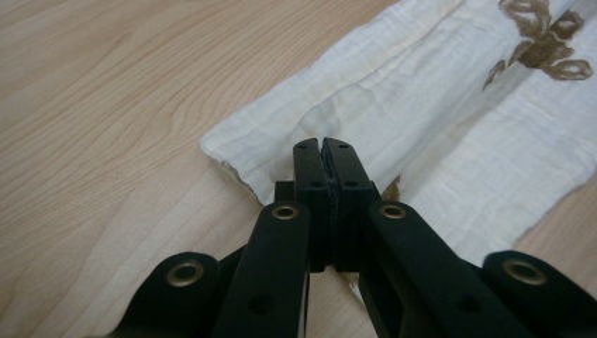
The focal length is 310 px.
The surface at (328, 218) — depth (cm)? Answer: 8.4
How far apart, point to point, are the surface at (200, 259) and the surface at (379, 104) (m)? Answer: 0.098
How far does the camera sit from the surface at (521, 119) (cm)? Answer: 17.3
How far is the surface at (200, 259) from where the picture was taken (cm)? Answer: 6.3
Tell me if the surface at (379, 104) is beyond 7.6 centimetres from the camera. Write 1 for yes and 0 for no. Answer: 1
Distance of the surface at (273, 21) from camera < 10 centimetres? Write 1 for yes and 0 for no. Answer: 0
